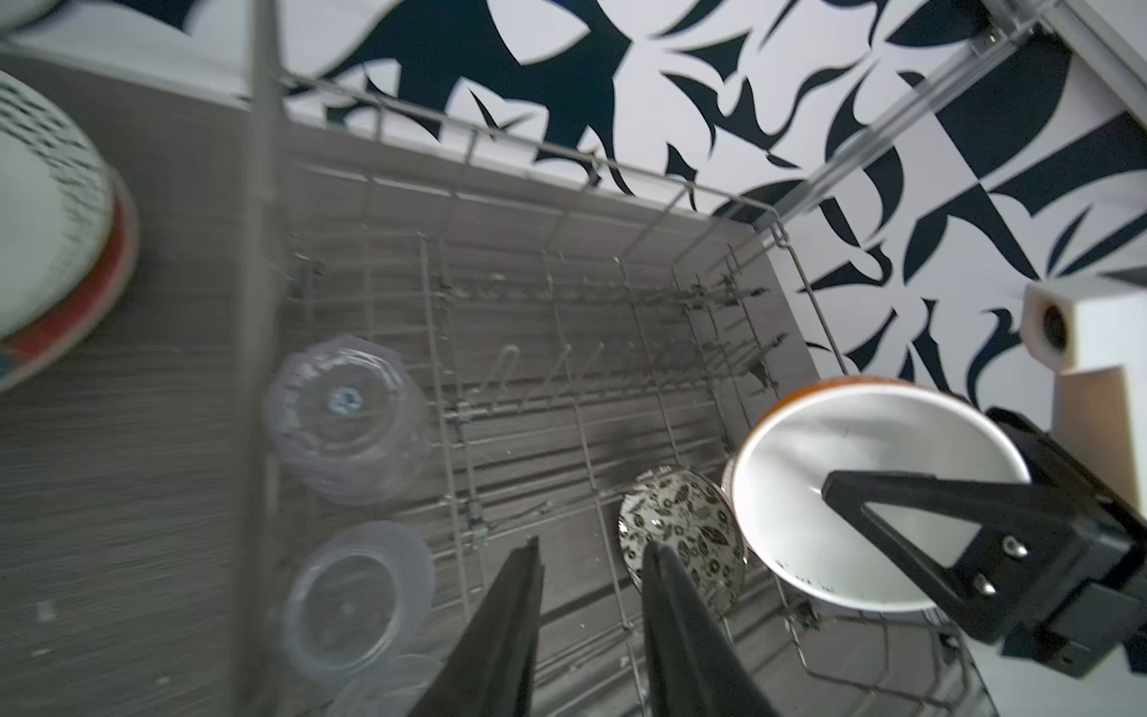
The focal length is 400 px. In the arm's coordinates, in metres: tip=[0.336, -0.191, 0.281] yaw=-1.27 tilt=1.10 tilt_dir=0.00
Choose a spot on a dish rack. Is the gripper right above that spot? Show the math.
Dish rack: pixel (583, 317)
Where the gripper would land: (406, 597)
Error right in the picture ≈ 0.143 m
Error up in the picture ≈ 0.274 m
Picture right, in the arm's axes = (cos(yaw), sin(yaw)) = (cos(-1.27), sin(-1.27)) = (0.296, -0.955)
Picture up, in the arm's axes = (-sin(yaw), cos(yaw)) = (0.955, 0.296)
Move = error right × picture right + error up × picture up = 0.143 × (0.296, -0.955) + 0.274 × (0.955, 0.296) = (0.304, -0.055) m
Goal = tip + move = (0.336, -0.191) + (0.304, -0.055) = (0.640, -0.246) m
Length of the move = √(0.304² + (-0.055)²) = 0.309 m
Lined up (within 0.02 m)? 0.309 ≥ 0.02, so no
